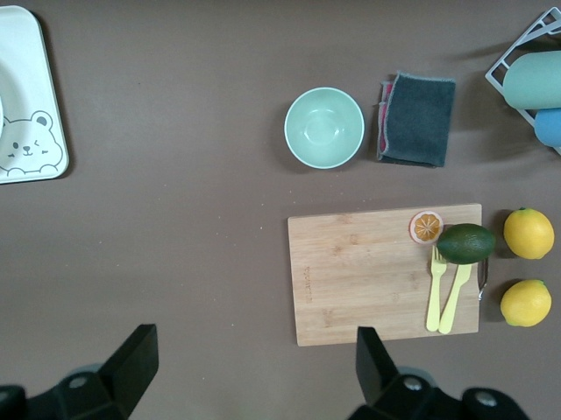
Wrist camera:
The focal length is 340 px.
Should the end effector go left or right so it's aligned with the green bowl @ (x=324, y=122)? Right.
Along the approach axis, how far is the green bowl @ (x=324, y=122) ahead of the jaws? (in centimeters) 40.0cm.
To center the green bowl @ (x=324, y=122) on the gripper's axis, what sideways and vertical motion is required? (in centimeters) Right: 8.2cm, up: 15.7cm.
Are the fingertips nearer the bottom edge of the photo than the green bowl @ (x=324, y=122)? Yes.
